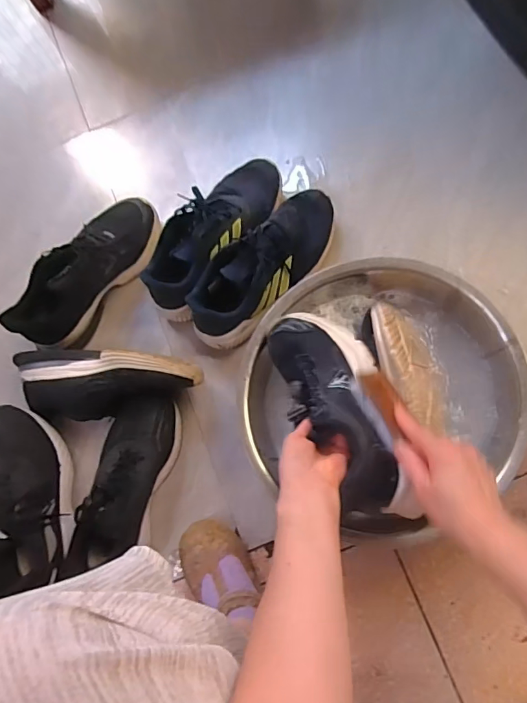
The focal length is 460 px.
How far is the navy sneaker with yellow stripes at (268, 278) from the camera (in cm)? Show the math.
Edge pixels: (328, 196), (197, 334)
True size ≈ 29.6 cm
Apparent size = √((328 - 197)² + (334 - 196)²) = 190 px
Depth = focal length · true size / apparent size = 460 · 29.6 / 190 = 71.7 cm
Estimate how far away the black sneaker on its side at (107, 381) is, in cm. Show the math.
Edge pixels: (20, 378), (202, 378)
True size ≈ 28.2 cm
Apparent size = 202 - 20 = 182 px
Depth = focal length · true size / apparent size = 460 · 28.2 / 182 = 71.3 cm
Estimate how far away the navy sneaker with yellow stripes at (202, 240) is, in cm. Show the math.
Edge pixels: (266, 159), (153, 301)
True size ≈ 28.7 cm
Apparent size = √((266 - 153)² + (301 - 159)²) = 181 px
Depth = focal length · true size / apparent size = 460 · 28.7 / 181 = 72.9 cm
